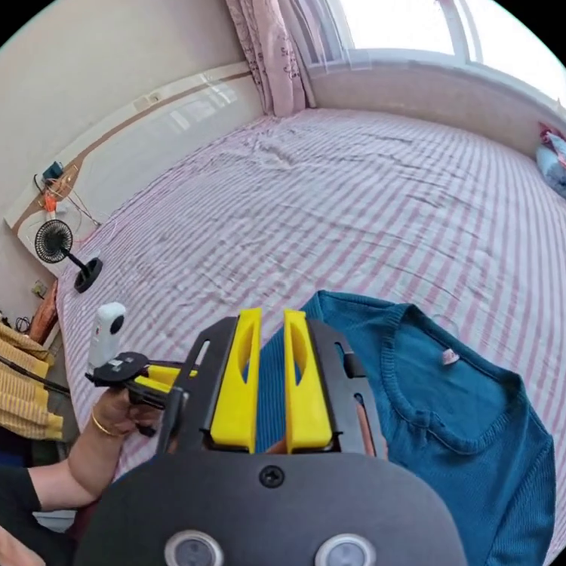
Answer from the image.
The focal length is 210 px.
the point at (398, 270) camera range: 19.2 inches
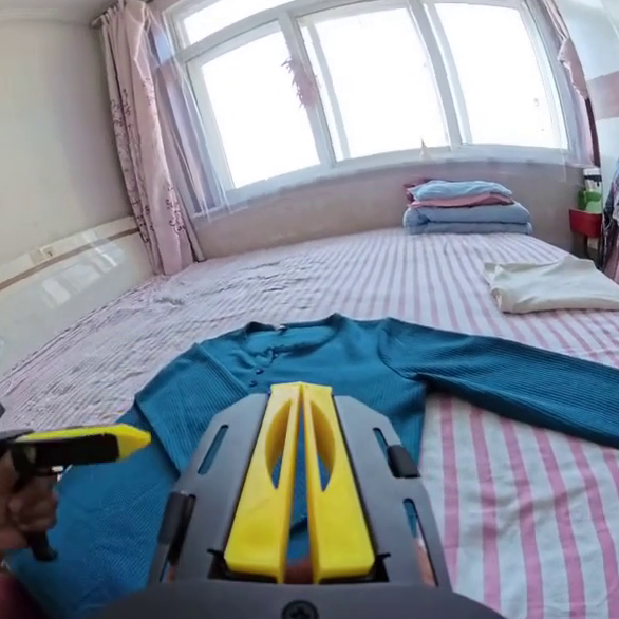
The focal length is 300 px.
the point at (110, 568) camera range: 10.7 inches
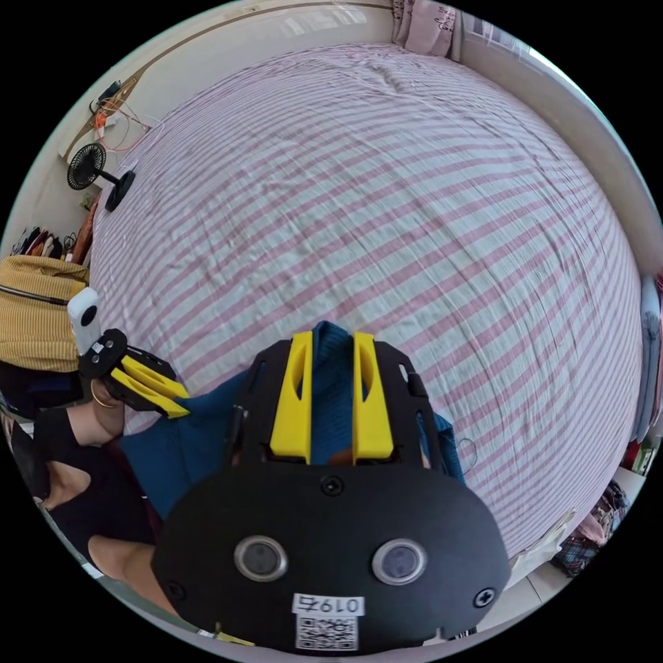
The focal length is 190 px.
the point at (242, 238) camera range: 12.6 inches
